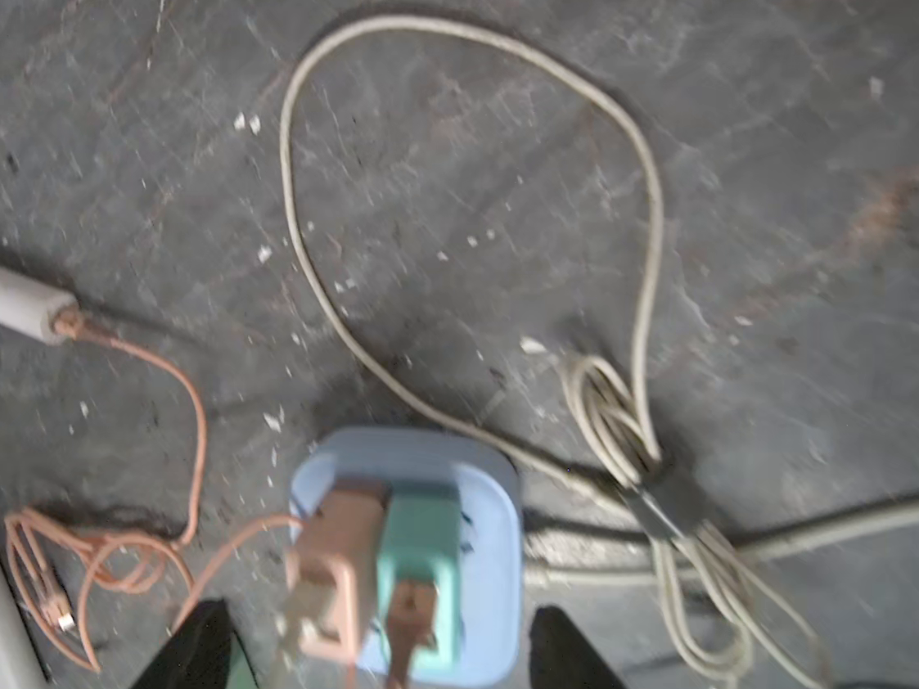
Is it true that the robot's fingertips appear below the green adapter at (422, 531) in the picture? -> yes
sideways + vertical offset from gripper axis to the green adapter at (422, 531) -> right: 1.1 centimetres / down: 5.7 centimetres
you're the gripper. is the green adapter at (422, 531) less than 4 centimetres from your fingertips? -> no
